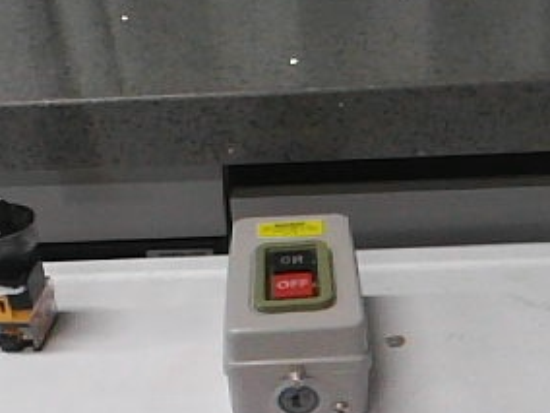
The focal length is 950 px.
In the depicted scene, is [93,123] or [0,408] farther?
[93,123]

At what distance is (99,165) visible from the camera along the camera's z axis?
1.638 feet

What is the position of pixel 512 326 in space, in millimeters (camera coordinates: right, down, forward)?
(111, 56, 450)

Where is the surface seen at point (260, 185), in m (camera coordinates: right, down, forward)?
(-0.008, -0.012, 0.533)

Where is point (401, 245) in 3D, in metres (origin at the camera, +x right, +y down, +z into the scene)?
(0.070, 0.022, 0.531)

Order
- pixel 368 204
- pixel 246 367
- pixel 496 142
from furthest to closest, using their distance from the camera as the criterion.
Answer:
pixel 368 204
pixel 496 142
pixel 246 367

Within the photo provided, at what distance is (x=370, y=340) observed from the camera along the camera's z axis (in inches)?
17.55

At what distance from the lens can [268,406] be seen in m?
0.384

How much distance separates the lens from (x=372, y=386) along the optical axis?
413 mm

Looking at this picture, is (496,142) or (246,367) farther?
(496,142)

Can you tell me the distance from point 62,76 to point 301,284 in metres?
0.209

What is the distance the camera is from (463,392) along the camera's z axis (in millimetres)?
406

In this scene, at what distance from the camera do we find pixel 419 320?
0.457m

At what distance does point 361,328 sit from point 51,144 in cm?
20.9

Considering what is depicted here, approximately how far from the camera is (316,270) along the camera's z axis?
1.323 feet

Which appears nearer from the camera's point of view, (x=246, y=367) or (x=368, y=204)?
(x=246, y=367)

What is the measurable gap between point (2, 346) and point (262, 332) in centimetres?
15.1

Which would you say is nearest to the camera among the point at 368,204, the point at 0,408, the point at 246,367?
the point at 246,367

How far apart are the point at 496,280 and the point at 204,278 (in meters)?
0.152

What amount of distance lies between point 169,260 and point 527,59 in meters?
0.216

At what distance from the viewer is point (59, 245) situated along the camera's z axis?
0.539m

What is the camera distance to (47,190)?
52.1 cm

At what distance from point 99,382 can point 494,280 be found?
20.5 cm
